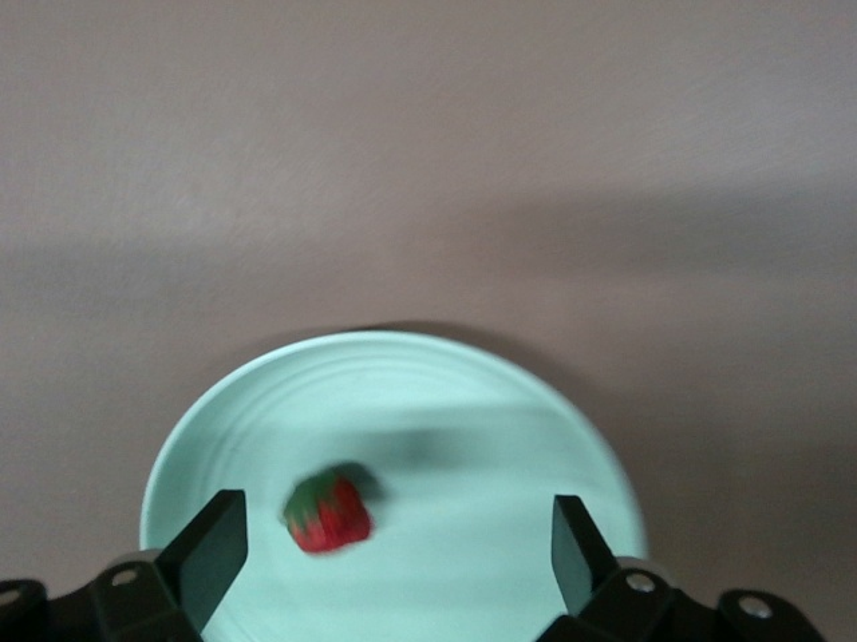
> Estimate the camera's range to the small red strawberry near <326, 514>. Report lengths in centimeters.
20 cm.
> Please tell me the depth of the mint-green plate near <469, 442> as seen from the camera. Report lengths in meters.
0.21 m.
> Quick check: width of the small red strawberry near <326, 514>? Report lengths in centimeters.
3 cm.
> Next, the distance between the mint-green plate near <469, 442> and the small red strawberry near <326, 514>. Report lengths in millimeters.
62 mm.
